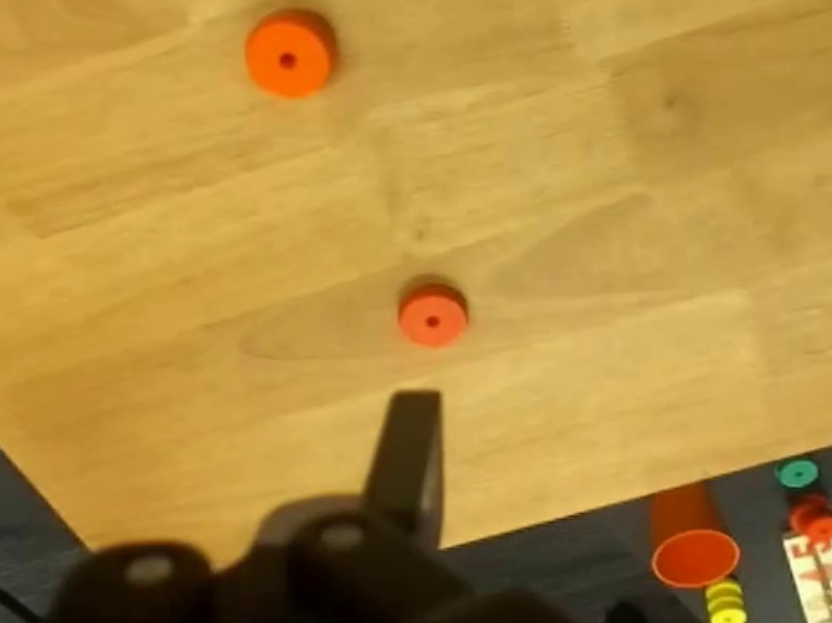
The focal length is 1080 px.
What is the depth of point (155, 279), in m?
0.558
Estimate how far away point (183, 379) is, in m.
0.600
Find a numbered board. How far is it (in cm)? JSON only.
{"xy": [825, 609], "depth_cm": 116.0}
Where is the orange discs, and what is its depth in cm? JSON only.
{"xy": [434, 313], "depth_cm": 57.3}
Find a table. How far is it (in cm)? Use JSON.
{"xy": [97, 210], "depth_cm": 53.2}
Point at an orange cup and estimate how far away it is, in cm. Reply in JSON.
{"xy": [694, 534], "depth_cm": 97.5}
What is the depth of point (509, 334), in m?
0.598
